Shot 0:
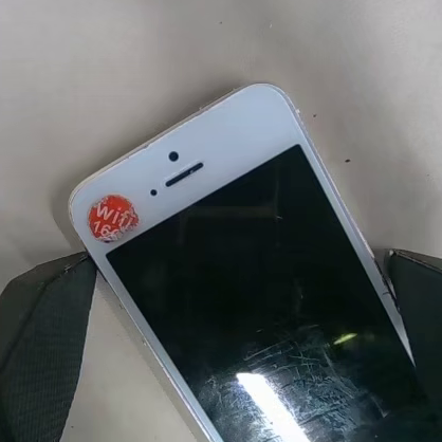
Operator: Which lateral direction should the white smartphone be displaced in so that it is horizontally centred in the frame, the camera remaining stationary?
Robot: left
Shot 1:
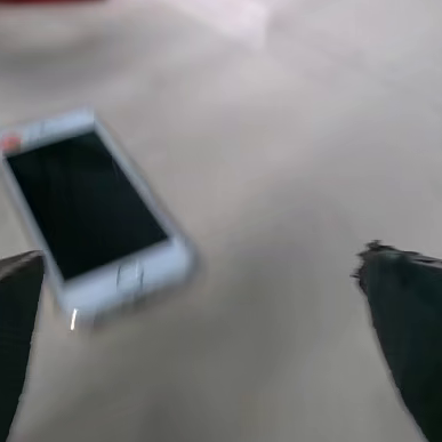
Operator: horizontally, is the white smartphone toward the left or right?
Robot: left
